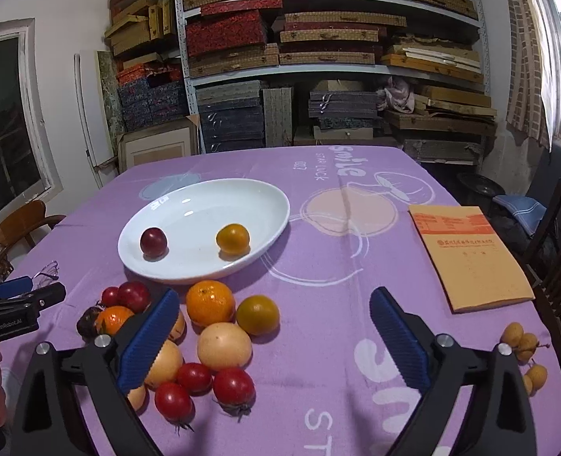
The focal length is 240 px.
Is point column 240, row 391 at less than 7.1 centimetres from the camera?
No

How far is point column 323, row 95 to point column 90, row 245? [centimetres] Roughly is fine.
130 centimetres

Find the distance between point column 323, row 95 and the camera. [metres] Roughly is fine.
1.21 metres

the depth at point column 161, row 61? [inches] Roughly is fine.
54 inches

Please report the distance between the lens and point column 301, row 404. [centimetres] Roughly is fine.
15 centimetres

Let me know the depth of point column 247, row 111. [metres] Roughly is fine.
1.31 metres

